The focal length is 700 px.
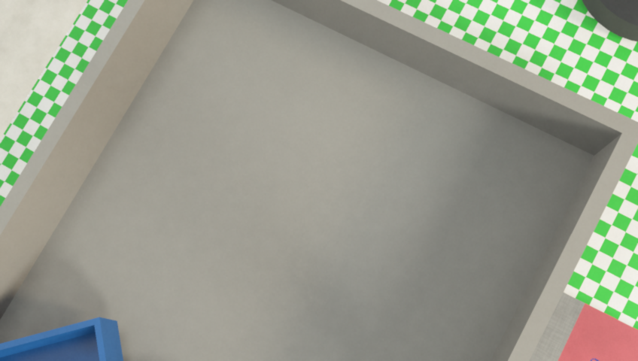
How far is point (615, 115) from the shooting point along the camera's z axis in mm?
506

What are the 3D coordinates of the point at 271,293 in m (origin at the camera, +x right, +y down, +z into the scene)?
(-0.039, 0.094, 0.579)

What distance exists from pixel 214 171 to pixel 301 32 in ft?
0.477

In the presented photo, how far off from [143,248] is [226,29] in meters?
0.208

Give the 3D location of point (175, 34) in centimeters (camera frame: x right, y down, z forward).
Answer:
(-13.0, -13.2, 63.3)

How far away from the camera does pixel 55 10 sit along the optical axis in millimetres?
1520

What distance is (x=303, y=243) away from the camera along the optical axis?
0.584 m

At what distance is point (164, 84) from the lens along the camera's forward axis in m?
0.625

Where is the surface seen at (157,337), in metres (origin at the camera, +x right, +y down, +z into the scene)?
(-0.135, 0.131, 0.582)

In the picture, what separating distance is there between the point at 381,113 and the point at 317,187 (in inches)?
3.31

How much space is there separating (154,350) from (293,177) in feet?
0.608

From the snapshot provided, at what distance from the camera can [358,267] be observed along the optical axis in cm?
57.6

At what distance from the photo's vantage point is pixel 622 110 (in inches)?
22.98

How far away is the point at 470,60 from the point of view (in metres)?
0.525

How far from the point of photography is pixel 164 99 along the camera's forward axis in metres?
0.622

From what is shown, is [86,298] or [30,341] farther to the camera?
[86,298]

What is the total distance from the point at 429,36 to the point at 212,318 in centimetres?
28.8

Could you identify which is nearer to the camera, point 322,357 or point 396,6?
point 322,357

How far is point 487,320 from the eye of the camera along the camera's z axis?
0.557 metres

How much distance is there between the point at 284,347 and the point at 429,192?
17.5 cm

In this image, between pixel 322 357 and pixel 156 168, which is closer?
pixel 322 357
